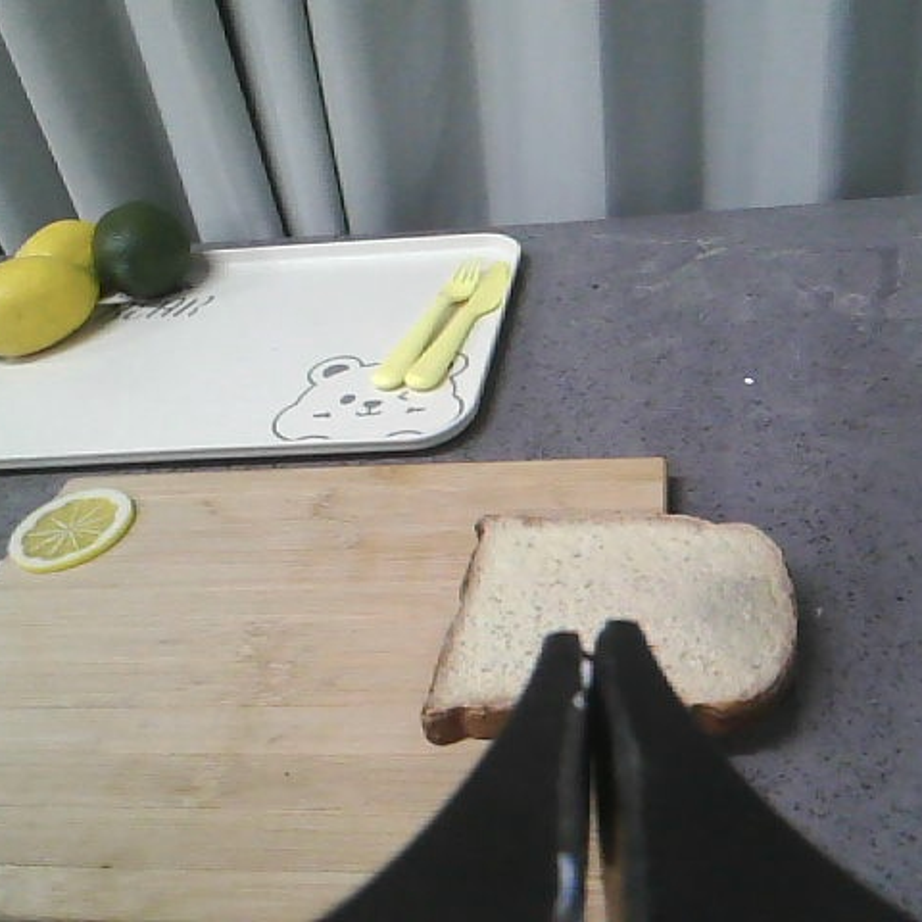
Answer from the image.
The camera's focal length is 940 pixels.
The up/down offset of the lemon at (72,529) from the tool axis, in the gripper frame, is 14 cm down.
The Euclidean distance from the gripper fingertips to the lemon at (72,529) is 44 cm.
